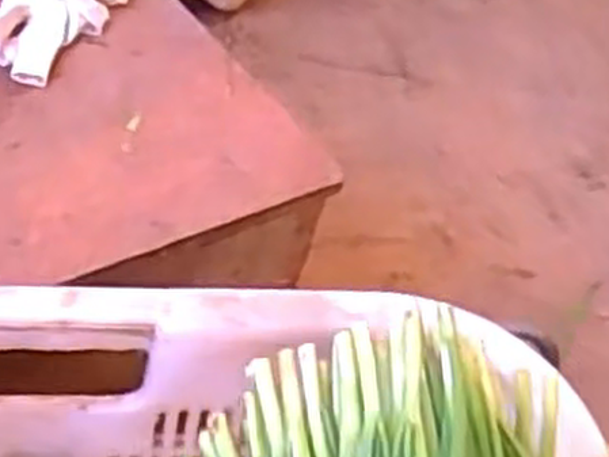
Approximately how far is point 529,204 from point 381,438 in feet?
2.563

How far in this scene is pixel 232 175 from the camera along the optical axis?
2.119ft

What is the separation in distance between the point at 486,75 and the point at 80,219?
0.728 metres

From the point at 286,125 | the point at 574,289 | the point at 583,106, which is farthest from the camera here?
the point at 583,106

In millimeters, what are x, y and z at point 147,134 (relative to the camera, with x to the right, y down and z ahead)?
(-103, -61, 663)

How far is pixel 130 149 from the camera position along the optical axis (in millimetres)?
653

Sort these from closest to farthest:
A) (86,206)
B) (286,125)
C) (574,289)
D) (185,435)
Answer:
(185,435)
(86,206)
(286,125)
(574,289)

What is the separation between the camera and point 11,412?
0.489 metres

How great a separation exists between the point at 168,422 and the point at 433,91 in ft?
2.501

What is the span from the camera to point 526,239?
106.9cm

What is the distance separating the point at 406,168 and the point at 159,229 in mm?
544

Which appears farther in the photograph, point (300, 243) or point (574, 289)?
point (574, 289)

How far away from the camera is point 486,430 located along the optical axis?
354 millimetres

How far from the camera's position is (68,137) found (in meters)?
0.649

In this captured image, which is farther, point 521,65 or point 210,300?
point 521,65

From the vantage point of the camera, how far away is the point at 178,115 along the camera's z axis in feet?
2.240

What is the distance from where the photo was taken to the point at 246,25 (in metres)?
1.232

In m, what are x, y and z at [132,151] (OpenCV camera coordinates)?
(-0.111, -0.050, 0.652)

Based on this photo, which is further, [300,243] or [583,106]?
[583,106]

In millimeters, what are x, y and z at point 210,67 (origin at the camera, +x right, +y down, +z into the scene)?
(-66, -114, 722)

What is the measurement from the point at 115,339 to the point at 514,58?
89.4 centimetres

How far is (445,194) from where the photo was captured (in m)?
1.097

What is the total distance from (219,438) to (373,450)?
75 millimetres
